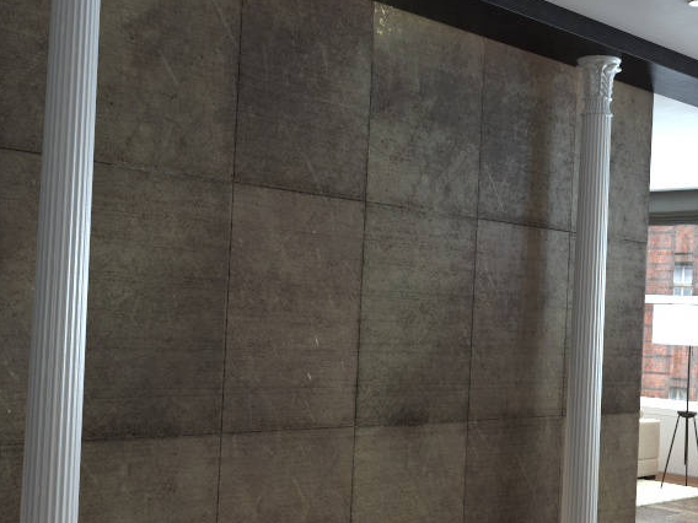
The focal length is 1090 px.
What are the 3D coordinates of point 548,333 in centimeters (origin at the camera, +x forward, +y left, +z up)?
(576, -107, -38)

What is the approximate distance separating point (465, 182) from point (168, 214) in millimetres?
1691

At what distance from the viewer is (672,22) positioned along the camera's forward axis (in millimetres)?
5275

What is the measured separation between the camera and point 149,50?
4151 mm

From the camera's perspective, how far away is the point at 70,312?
359cm

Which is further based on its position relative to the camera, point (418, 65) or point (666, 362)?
point (666, 362)

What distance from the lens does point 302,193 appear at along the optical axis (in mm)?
4639

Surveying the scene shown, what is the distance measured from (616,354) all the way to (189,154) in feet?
9.96

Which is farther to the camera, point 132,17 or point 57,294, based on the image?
point 132,17

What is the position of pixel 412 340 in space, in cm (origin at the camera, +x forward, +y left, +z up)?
(508, -30, -37)

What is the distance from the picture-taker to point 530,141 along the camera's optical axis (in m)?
5.66

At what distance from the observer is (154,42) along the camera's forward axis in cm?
416

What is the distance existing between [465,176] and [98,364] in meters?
2.13

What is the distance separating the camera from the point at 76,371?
3.61 meters

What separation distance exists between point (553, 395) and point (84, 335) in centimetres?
295

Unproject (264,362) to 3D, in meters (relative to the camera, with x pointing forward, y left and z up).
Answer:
(4.50, 0.34, -0.42)

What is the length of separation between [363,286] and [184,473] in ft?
3.86

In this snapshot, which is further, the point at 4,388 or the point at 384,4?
the point at 384,4

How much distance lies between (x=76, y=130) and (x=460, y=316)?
2.31m

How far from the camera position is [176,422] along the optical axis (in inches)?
166

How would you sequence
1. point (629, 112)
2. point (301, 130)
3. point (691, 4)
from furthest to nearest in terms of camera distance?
1. point (629, 112)
2. point (691, 4)
3. point (301, 130)

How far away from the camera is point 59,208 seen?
11.8 feet

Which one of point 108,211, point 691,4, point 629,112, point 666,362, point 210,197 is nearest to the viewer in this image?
point 108,211
